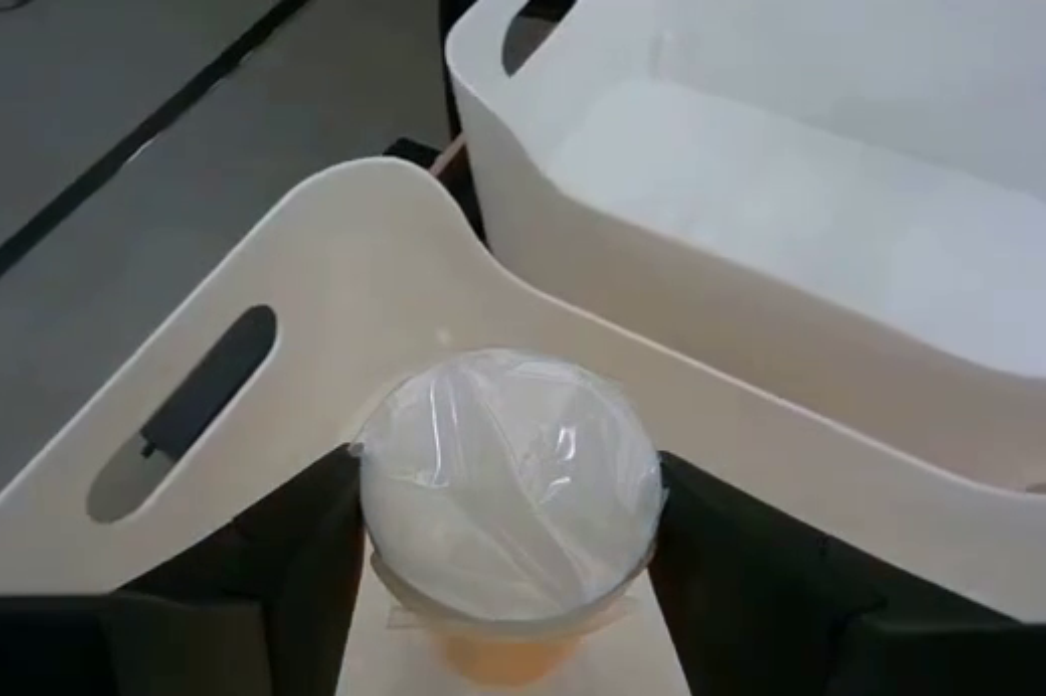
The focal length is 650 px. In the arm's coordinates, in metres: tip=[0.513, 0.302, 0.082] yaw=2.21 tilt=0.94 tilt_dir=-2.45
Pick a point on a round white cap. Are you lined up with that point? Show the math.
Round white cap: at (505, 481)
Spot straight below the gripper: (512, 481)
Error right in the picture ≈ -0.002 m
Error up in the picture ≈ -0.007 m
Picture right, in the arm's axes = (cos(yaw), sin(yaw)) = (cos(2.21), sin(2.21)) = (-0.597, 0.803)
Picture up, in the arm's axes = (-sin(yaw), cos(yaw)) = (-0.803, -0.597)
Move = error right · picture right + error up · picture up = -0.002 · (-0.597, 0.803) + (-0.007) · (-0.803, -0.597) = (0.007, 0.003) m
Target = tip + move = (0.513, 0.302) + (0.007, 0.003) = (0.520, 0.305) m
Distance to move = √(0.007² + 0.003²) = 0.008 m
Lined up (within 0.02 m)? 0.008 < 0.02, so yes
